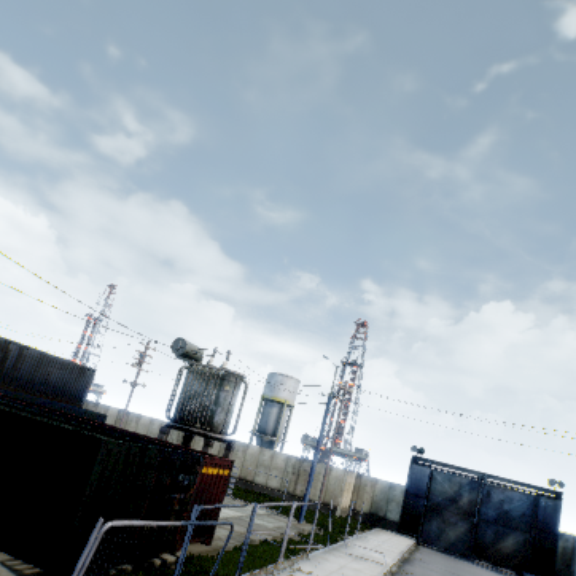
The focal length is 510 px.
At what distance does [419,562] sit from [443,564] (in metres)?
3.00

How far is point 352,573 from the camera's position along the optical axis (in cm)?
1929

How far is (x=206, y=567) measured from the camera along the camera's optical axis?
583 inches

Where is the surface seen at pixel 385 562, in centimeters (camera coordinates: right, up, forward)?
(470, -1332, 2359)

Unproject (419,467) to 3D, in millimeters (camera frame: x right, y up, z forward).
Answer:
(10674, -14827, 40376)

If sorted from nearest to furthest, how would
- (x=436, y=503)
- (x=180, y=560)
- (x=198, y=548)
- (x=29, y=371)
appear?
1. (x=180, y=560)
2. (x=198, y=548)
3. (x=29, y=371)
4. (x=436, y=503)

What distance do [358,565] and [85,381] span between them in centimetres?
2527

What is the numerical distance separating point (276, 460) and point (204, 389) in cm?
2130

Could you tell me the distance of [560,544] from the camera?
35568mm

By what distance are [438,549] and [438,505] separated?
3.30m

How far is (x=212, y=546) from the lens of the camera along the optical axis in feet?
57.7

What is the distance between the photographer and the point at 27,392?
33.3 m

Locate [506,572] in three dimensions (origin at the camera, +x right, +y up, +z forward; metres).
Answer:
(15.39, -20.21, 34.52)

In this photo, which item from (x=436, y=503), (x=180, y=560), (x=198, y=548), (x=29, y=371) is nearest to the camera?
(x=180, y=560)

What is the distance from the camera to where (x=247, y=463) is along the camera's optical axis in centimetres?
4141

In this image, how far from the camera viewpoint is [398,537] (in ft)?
120

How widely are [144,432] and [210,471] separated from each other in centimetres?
3097

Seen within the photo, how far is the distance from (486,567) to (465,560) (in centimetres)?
137

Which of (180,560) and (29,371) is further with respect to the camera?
(29,371)

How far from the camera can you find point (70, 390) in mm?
36817

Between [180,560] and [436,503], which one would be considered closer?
[180,560]

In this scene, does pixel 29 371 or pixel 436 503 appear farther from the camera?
pixel 436 503

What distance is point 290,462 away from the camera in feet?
132
